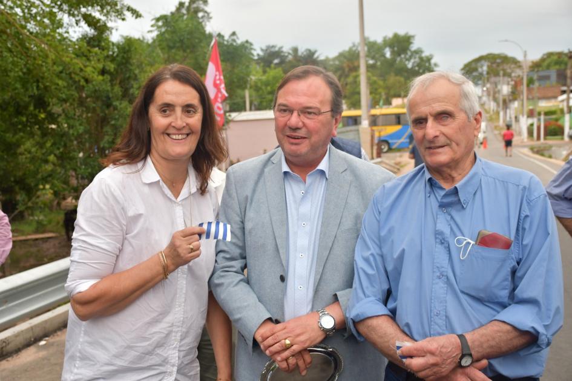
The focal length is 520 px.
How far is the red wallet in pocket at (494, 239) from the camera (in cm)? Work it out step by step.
Edge pixels: (476, 236), (511, 244)
Actual size ≈ 14.0 cm
Apparent size = sqrt((511 - 476)^2 + (244 - 236)^2) = 36 px
Depth = focal length * actual size / apparent size = 520 * 14.0 / 36 = 202.2 cm
